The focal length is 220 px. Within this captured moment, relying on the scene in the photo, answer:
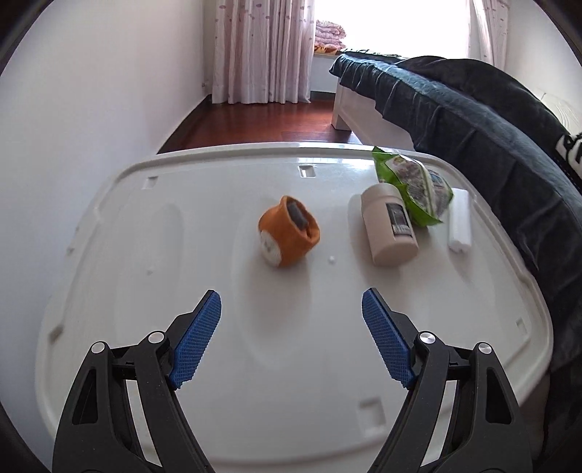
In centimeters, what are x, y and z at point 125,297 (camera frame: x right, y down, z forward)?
(-15.3, 5.5, 15.7)

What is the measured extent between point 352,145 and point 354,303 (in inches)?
10.82

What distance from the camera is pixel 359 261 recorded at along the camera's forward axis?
20.6 centimetres

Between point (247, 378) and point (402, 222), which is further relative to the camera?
point (402, 222)

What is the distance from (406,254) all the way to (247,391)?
0.571 ft

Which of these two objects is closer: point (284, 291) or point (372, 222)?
point (284, 291)

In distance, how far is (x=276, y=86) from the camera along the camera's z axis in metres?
1.478

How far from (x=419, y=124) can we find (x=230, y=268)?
56.6cm

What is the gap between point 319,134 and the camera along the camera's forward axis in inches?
48.02

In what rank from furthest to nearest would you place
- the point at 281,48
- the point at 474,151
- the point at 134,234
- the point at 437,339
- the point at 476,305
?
the point at 281,48, the point at 474,151, the point at 134,234, the point at 476,305, the point at 437,339

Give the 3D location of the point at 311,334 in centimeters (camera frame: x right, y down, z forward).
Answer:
(1.3, 7.3, 15.7)

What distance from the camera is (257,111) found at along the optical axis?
147.3 centimetres

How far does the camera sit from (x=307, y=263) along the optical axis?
201mm

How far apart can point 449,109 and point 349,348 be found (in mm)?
517

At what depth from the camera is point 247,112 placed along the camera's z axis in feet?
4.759

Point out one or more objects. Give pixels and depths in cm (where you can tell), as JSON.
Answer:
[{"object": "dark blue cover", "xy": [473, 120]}, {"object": "green snack bag", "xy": [414, 189], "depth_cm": 22.7}, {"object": "beige bottle", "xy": [391, 223], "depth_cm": 18.8}, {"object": "white foam block", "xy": [459, 218], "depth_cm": 23.3}, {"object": "white plastic desk", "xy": [145, 225], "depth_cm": 21.5}, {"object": "orange pouch", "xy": [289, 236], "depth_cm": 17.5}]

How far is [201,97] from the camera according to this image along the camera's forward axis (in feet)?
4.566

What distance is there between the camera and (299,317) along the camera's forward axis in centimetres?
16.6
